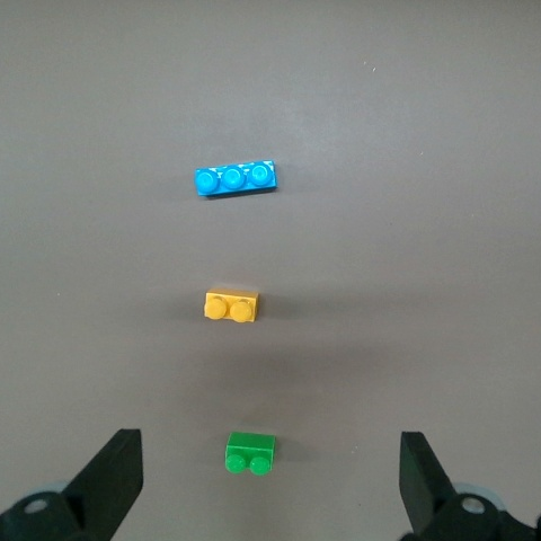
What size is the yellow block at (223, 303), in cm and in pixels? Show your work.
True size ≈ 6.2 cm
Endpoints: (205, 302), (256, 307)
Apparent size = √((256 − 205)² + (307 − 302)²) = 51 px
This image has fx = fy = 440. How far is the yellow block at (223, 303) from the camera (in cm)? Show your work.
Depth = focal length × true size ÷ apparent size = 440 × 6.2 ÷ 51 = 53.5 cm
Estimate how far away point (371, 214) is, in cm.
56.6
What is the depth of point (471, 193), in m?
0.563
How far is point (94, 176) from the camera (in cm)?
55.3
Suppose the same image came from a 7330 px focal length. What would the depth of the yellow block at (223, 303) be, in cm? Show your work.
Depth = focal length × true size ÷ apparent size = 7330 × 6.2 ÷ 51 = 891.1 cm
